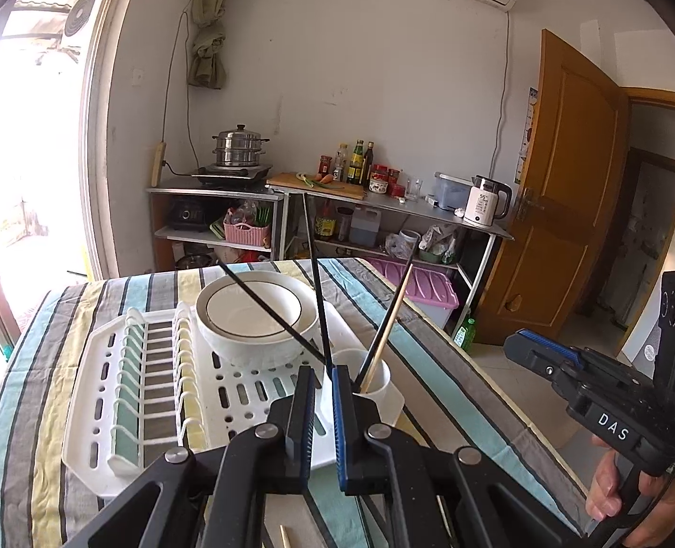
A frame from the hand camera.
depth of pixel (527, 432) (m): 0.30
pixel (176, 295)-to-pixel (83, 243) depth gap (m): 0.56
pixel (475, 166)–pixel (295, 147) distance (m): 1.08
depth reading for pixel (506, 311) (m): 1.56
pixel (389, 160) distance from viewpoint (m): 1.59
